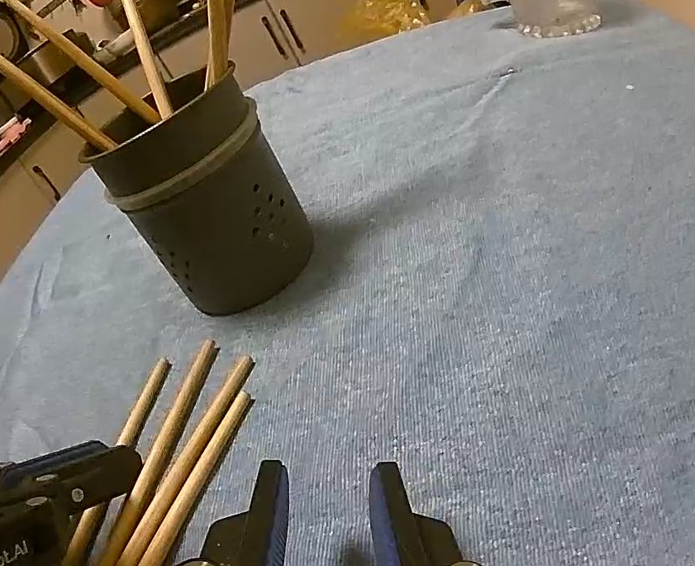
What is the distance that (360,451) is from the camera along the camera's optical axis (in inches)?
6.29

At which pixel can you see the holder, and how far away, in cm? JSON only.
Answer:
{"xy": [216, 219], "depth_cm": 20.9}

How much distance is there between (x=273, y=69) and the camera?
140.1cm

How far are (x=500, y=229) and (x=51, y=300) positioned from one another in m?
0.334

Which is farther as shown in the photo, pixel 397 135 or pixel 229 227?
pixel 397 135

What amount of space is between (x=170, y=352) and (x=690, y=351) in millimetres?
225

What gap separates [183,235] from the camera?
210 millimetres

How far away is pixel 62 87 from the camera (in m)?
1.395

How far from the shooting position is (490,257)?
20.4cm

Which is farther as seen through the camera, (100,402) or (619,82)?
(619,82)

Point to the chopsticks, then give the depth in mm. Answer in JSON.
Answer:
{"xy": [192, 443], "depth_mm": 183}

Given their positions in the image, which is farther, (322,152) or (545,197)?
(322,152)

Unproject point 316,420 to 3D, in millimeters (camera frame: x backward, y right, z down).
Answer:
(-176, -11, 49)

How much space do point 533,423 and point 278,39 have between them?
1429 mm

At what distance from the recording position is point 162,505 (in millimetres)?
165

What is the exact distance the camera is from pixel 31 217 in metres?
1.187

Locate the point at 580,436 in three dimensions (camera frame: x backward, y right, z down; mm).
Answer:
(-134, 70, 43)

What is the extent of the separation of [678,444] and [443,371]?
8.4 cm

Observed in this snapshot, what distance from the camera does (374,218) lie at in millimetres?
257
